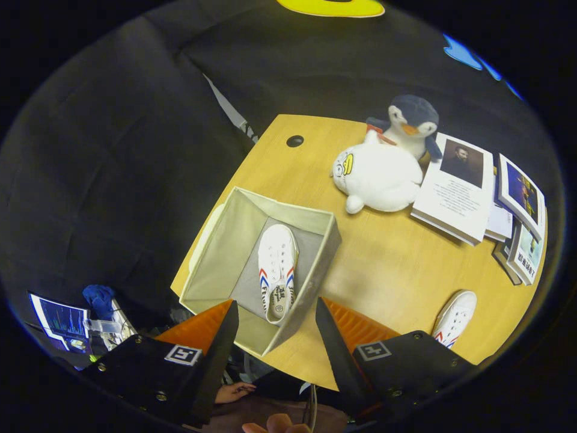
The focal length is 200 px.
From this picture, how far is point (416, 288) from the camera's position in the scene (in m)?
0.32

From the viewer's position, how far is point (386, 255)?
0.37 metres

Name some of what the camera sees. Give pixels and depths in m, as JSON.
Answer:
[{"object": "wooden table", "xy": [396, 264], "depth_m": 0.356}, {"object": "storage box", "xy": [222, 252], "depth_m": 0.370}]

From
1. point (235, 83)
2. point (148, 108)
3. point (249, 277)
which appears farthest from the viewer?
point (235, 83)

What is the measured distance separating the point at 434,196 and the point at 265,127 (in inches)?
35.22

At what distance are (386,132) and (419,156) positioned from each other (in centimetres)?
9.7

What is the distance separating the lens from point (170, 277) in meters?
0.91

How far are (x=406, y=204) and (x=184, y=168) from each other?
88.3 cm

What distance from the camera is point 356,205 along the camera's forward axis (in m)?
0.39

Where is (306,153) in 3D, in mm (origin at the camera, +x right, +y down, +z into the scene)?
(57, -221, 571)

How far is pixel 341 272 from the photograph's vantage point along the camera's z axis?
395 mm

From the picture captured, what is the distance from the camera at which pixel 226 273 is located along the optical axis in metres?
0.40

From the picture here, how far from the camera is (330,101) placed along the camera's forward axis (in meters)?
0.56

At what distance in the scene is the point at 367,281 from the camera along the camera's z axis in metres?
0.37

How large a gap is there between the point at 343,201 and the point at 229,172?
29.51 inches

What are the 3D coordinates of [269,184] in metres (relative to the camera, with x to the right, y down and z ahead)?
(-0.055, -0.106, 0.569)

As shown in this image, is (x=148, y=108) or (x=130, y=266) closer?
(x=148, y=108)

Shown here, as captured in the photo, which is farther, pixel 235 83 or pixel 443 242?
pixel 235 83
